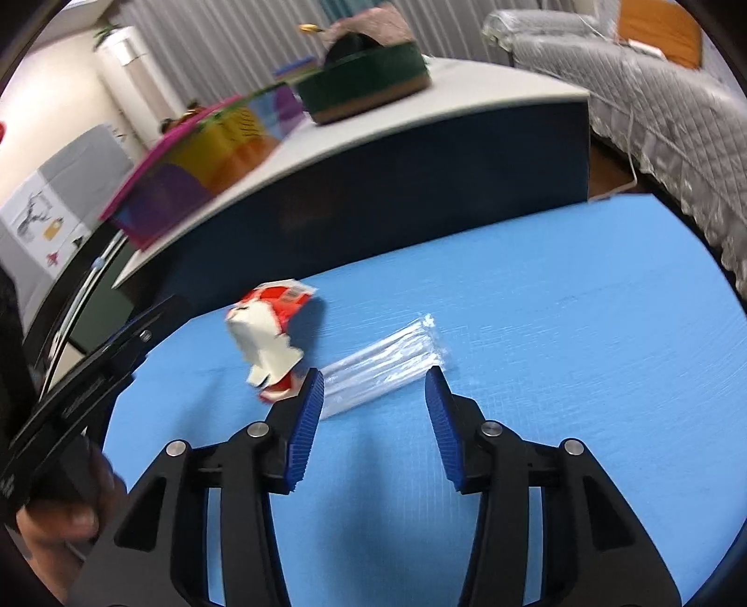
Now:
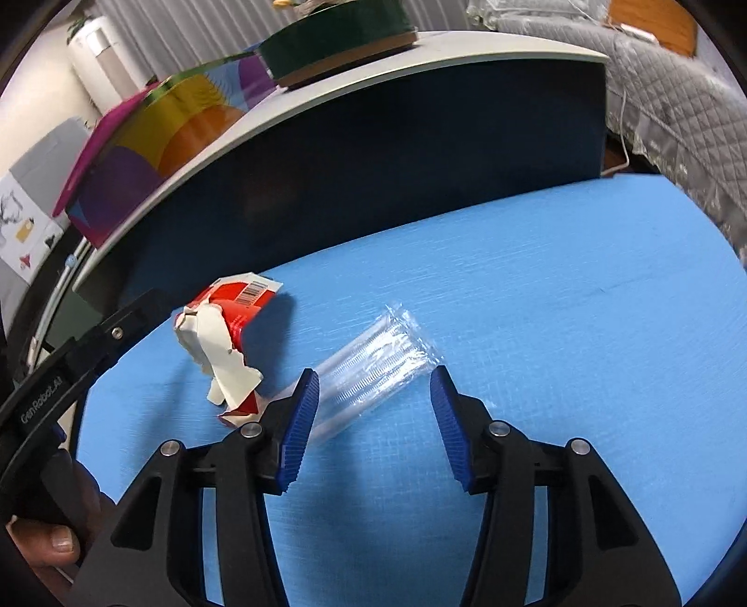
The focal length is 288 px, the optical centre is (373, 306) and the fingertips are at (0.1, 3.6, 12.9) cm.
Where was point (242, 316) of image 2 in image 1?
[286, 311]
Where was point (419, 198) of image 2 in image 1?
[434, 221]
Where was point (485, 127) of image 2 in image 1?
[489, 163]
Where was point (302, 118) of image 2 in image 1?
[335, 158]
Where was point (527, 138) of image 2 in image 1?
[524, 171]
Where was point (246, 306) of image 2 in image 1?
[289, 303]
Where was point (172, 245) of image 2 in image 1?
[217, 253]
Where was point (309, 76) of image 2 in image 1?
[339, 115]
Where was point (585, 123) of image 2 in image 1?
[576, 154]
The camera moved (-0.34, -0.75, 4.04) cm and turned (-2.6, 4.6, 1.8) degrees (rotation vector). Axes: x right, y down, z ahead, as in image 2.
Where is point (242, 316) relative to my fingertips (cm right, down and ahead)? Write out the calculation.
Match in image 1: (286, 311)
Lens distortion: too large to triangulate
Depth ≈ 14.9 cm
Right of the camera ≈ -7.4 cm
Down from the camera ≈ 0.6 cm
Offset = (right, down, depth) - fingertips = (-7.4, 0.6, 14.9) - (0.1, 3.6, 12.9) = (-7.5, -3.0, 2.0) cm
If I closed now, would that point be between the fingertips? no
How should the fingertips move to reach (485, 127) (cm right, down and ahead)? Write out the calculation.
Match in image 1: (489, 163)
Lens distortion: too large to triangulate
Depth ≈ 14.0 cm
Right of the camera ≈ 6.8 cm
Down from the camera ≈ -10.8 cm
Offset = (right, down, depth) - fingertips = (6.8, -10.8, 14.0) - (0.1, 3.6, 12.9) = (6.7, -14.4, 1.1) cm
If I closed now, would that point be between the fingertips? no
